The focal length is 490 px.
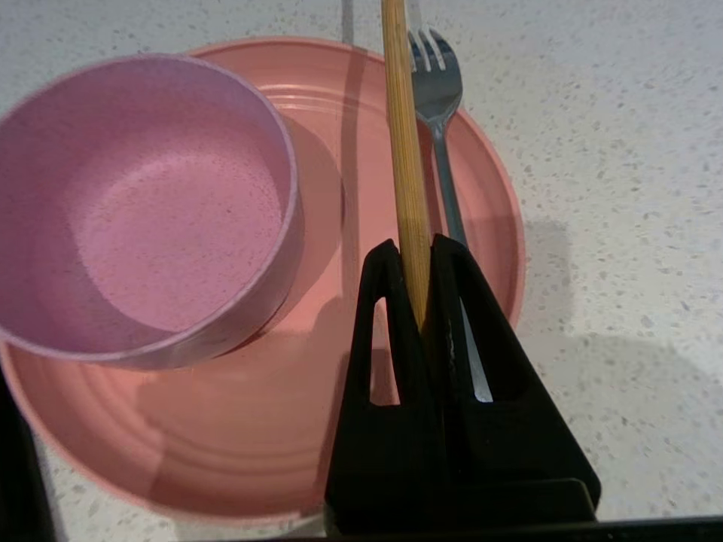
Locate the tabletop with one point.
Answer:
[657,188]

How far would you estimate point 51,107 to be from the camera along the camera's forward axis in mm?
186

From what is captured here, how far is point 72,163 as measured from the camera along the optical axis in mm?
203

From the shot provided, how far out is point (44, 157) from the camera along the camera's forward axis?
0.635 ft

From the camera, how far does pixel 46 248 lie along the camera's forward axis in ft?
0.654

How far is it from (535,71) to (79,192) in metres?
0.212

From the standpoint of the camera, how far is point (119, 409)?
0.188 meters

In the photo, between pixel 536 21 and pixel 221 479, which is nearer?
pixel 221 479

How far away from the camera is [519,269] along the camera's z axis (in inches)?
7.33

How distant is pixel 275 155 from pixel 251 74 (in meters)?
0.056

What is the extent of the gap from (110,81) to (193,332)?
108 millimetres

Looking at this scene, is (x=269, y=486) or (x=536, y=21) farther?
(x=536, y=21)

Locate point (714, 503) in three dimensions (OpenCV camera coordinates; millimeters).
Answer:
(123, 81, 162)

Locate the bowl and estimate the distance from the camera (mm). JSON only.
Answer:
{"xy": [129, 203], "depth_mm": 218}

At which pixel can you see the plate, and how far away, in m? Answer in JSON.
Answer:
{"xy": [218, 436], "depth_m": 0.186}

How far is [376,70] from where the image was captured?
223 mm

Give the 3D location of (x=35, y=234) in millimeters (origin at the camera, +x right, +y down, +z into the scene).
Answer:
(-126, -14, 195)

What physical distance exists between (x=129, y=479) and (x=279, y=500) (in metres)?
0.050

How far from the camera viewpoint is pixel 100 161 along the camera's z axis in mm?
211
